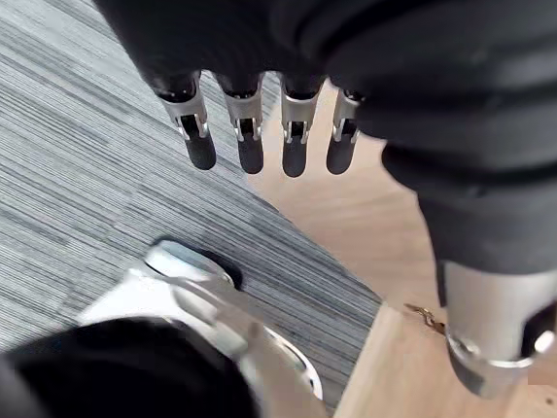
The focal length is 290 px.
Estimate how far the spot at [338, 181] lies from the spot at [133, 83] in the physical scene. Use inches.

21 in.

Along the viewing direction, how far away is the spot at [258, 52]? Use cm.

6 cm.

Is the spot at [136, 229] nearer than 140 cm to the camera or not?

Yes.

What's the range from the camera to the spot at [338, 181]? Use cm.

33 cm.

